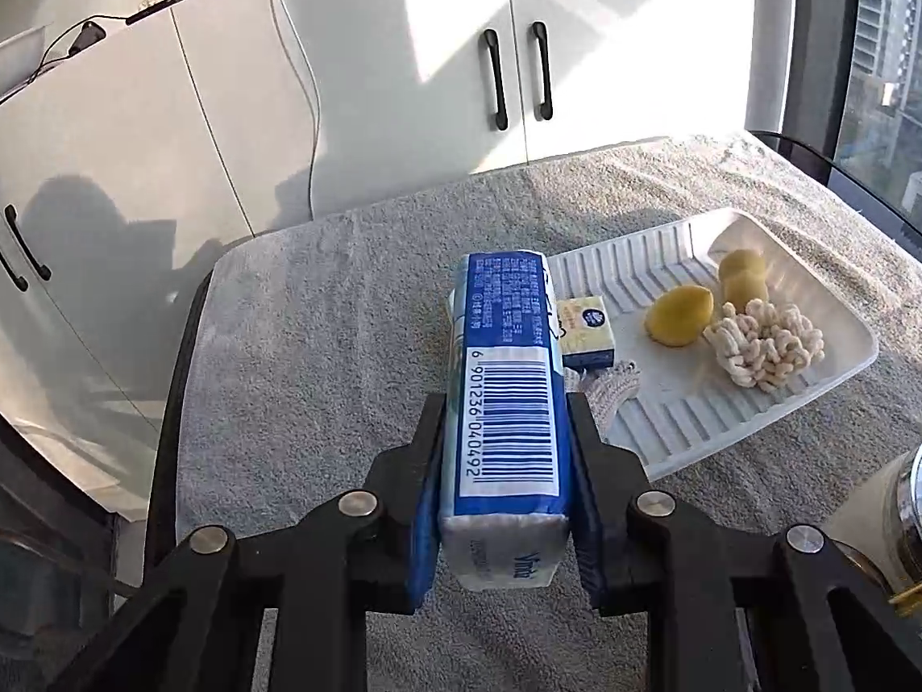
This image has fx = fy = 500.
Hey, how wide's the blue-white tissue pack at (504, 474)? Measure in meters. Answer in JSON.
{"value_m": 0.023}

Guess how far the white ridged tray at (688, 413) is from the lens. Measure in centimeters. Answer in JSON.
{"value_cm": 30.0}

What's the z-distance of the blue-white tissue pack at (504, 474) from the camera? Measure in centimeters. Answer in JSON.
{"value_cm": 8.2}

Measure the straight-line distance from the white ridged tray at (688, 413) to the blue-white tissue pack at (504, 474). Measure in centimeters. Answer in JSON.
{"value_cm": 25.4}

